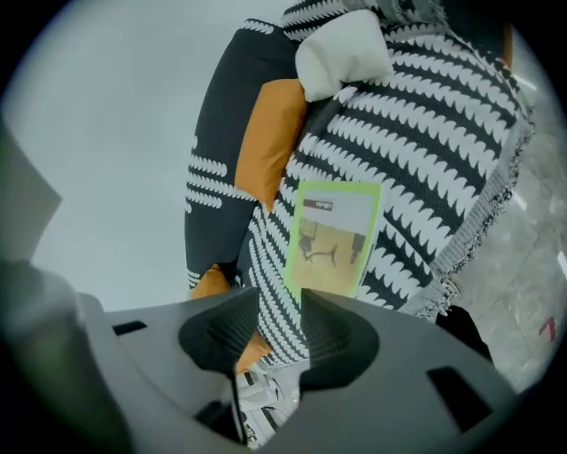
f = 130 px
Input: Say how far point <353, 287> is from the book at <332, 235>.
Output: Approx. 104 millimeters
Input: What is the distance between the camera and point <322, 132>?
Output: Approx. 262 millimeters
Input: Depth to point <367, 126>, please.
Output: Approx. 191 millimeters
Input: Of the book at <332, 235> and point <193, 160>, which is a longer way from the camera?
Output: Point <193, 160>
